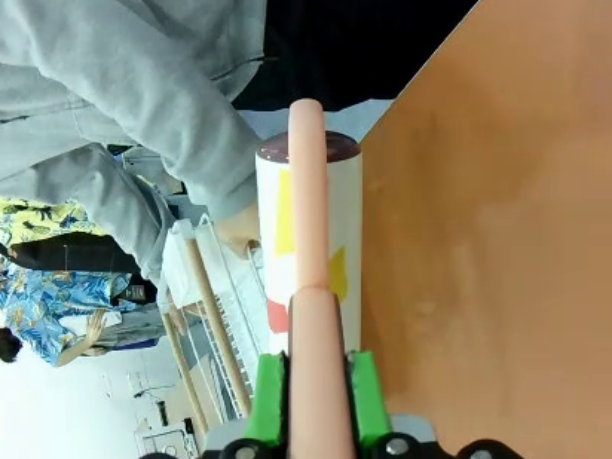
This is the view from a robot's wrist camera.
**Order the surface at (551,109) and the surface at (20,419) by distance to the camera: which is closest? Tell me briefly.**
Should be the surface at (551,109).

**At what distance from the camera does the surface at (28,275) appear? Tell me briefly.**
227 cm from the camera.

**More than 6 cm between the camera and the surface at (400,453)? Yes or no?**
yes

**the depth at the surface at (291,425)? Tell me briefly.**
Looks like 12 cm.

